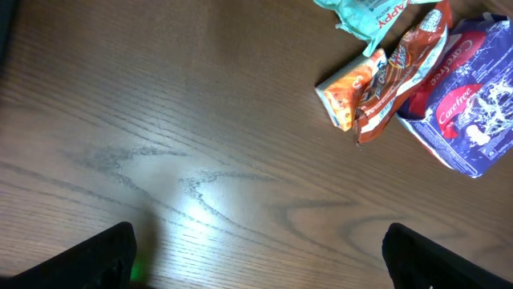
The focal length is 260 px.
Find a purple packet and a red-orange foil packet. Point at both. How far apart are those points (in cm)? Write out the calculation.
Purple packet: at (457, 112), depth: about 25.0 cm
Red-orange foil packet: at (399, 76), depth: about 24.6 cm
Offset in the image plane: about 6.8 cm
Depth offset = 25.0 - 24.6 = 0.4 cm
Total distance = sqrt(offset in the image plane^2 + depth offset^2) = sqrt(6.8^2 + 0.4^2) = 6.8 cm
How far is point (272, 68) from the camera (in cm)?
26.8
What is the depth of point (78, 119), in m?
0.253
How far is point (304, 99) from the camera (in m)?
0.283
